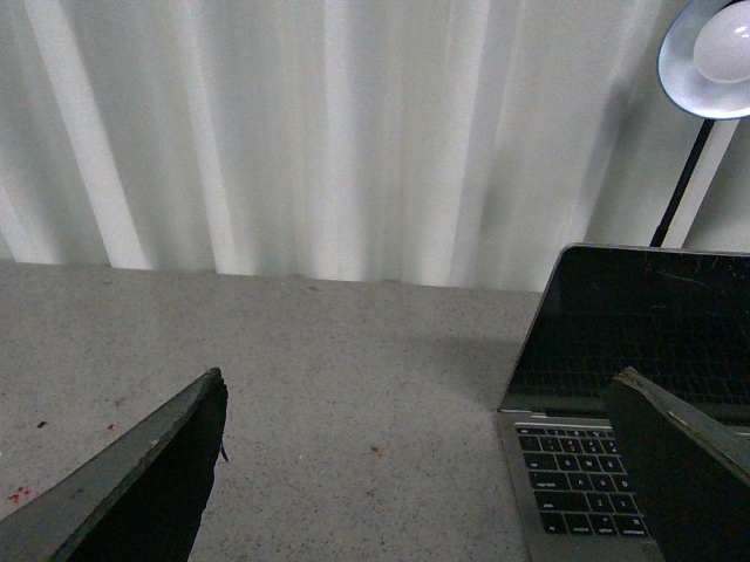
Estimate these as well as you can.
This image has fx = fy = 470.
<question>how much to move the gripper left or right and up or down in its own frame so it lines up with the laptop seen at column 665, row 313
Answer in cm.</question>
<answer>right: 20.9 centimetres; down: 12.0 centimetres</answer>
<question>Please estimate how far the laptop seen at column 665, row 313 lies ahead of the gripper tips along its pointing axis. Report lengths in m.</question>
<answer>approx. 0.213 metres</answer>
